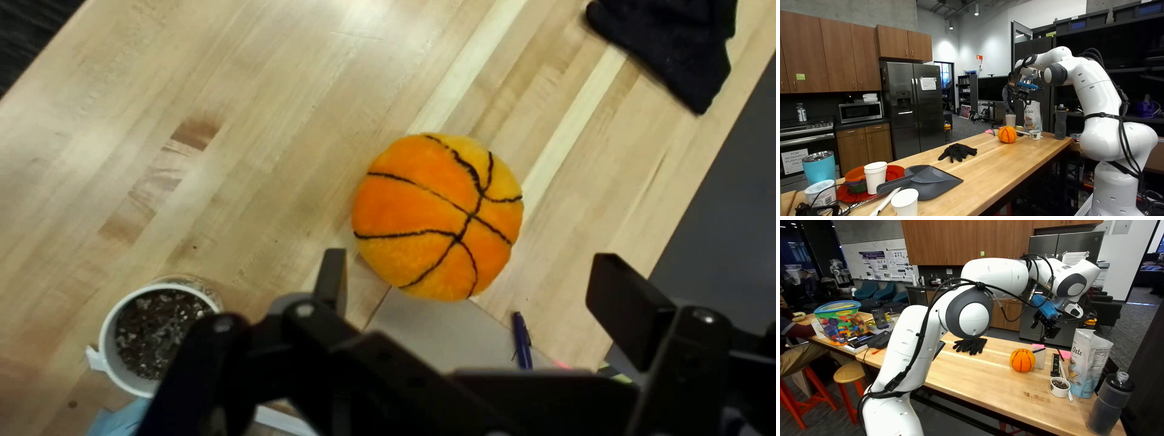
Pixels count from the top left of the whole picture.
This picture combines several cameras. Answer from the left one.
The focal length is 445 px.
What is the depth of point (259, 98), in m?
0.38
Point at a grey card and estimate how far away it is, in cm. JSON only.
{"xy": [430, 330], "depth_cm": 42.1}
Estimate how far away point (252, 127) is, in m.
0.38
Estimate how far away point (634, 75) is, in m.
0.48
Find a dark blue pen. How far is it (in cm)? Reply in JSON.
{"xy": [522, 343], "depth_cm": 44.1}
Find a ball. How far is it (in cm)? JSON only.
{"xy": [438, 218], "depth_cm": 31.5}
